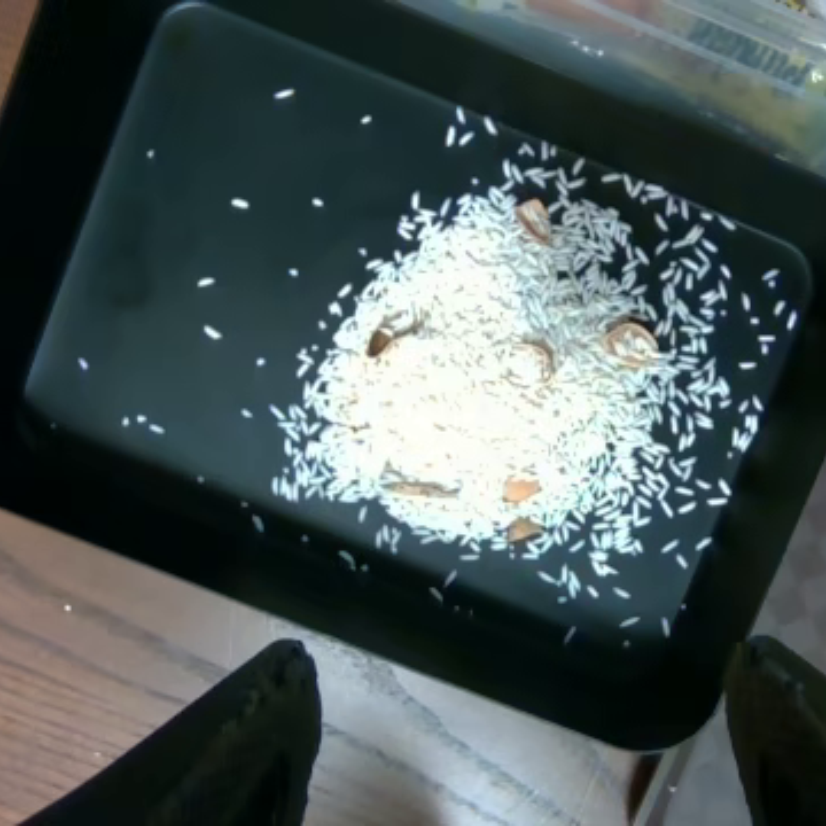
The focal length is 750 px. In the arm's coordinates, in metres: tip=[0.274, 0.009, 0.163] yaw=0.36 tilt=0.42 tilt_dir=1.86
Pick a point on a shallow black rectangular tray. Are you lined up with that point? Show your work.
Shallow black rectangular tray: at (3, 434)
Going straight down, the gripper lands at: (499, 493)
Error right in the image ≈ -0.173 m
Error up in the image ≈ 0.019 m
Image right, in the arm's axes = (cos(yaw), sin(yaw)) = (cos(0.36), sin(0.36)) = (0.936, 0.352)
Image up, in the arm's axes = (-sin(yaw), cos(yaw)) = (-0.352, 0.936)
Move = error right · image right + error up · image up = -0.173 · (0.936, 0.352) + 0.019 · (-0.352, 0.936) = (-0.169, -0.043) m
Goal = tip + move = (0.274, 0.009) + (-0.169, -0.043) = (0.105, -0.034) m
Distance to move = √((-0.169)² + (-0.043)²) = 0.174 m
Lined up (within 0.02 m)? 0.174 ≥ 0.02, so no
